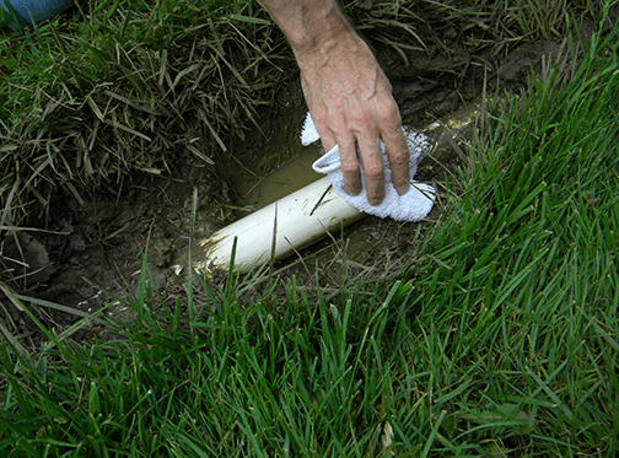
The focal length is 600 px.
Question: What's the 3D distance the white cloth at (392, 198) to the white pvc pipe at (279, 229)? Roughly is fine.
Answer: 5in.

Question: Check whether the distance from the camera to point (555, 92) exceeds 15in. Yes or no?
Answer: Yes.

Question: How far into the scene is the white cloth at (392, 198), counting from the camera? Roughly is fine.
Answer: 26in.

